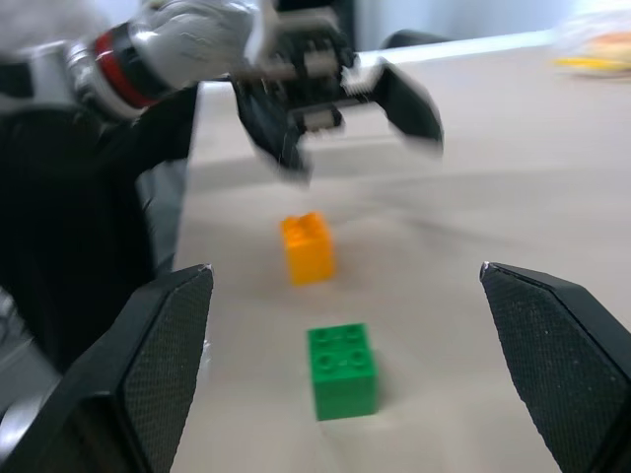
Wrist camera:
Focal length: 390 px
1. In this photo, does the spot at [99, 58] lie less than 62 cm from the point the shot was taken from? Write 1 for yes and 0 for no.
1
2. In this photo, does the spot at [364, 413] lie less than 40 cm from the point the shot was taken from? Write 1 for yes and 0 for no.
1
3. In this photo, does the spot at [188, 33] lie less than 50 cm from the point the shot was taken from? Write 1 for yes and 0 for no.
1
4. In this photo, does the spot at [379, 95] lie less than 47 cm from the point the shot was taken from? Write 1 for yes and 0 for no.
1
5. In this photo, does the spot at [396, 413] lie less than 30 cm from the point the shot was taken from? Write 1 for yes and 0 for no.
1
6. In this photo, does the spot at [560, 395] lie less than 4 cm from the point the shot was taken from? Write 1 for yes and 0 for no.
0
